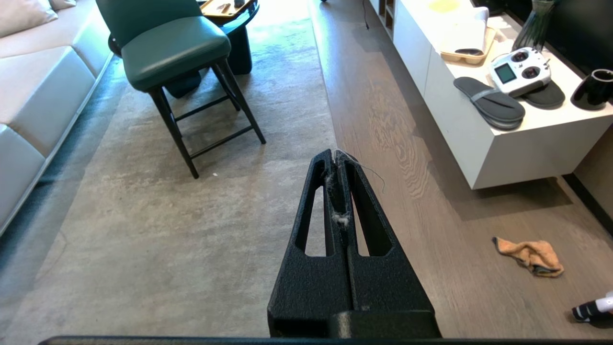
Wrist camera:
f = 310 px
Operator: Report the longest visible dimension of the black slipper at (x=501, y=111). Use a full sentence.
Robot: Taking its longest dimension, the black slipper at (x=501, y=111) measures about 0.241 m.
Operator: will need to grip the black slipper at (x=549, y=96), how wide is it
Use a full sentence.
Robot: The true width of the black slipper at (x=549, y=96) is 0.103 m.
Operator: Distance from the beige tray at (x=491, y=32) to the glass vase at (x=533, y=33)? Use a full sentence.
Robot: Between the glass vase at (x=533, y=33) and the beige tray at (x=491, y=32), the distance is 0.162 m.
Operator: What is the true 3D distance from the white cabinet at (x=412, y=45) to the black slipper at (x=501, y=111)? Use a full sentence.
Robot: In the real scene, the white cabinet at (x=412, y=45) and the black slipper at (x=501, y=111) are separated by 0.789 m, point to point.
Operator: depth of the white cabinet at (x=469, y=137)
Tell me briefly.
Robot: The white cabinet at (x=469, y=137) sits 1.136 m from the camera.
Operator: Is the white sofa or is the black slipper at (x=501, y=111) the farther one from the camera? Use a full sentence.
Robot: Of the two, the white sofa and the black slipper at (x=501, y=111), the farther is the white sofa.
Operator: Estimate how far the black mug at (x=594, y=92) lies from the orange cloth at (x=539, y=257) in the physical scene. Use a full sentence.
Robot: The direct distance between the orange cloth at (x=539, y=257) and the black mug at (x=594, y=92) works out to 0.554 m.
